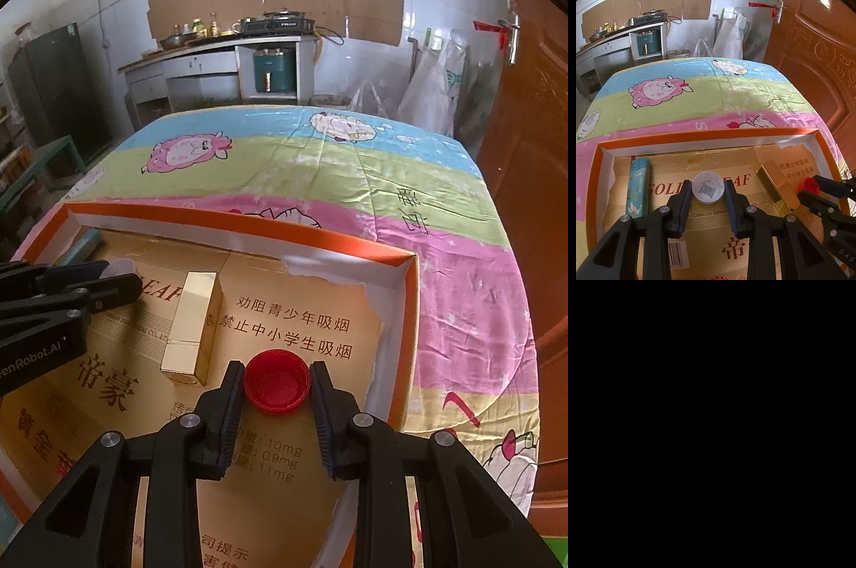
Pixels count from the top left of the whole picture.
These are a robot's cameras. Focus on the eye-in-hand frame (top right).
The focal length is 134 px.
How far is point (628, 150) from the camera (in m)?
0.131
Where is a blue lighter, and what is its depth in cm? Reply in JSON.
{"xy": [638, 188], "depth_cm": 11.0}
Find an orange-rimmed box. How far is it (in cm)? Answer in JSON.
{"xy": [702, 135], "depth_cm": 13.3}
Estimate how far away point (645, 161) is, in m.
0.127
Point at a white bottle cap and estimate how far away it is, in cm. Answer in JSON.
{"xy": [708, 190], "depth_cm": 11.9}
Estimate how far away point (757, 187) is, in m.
0.133
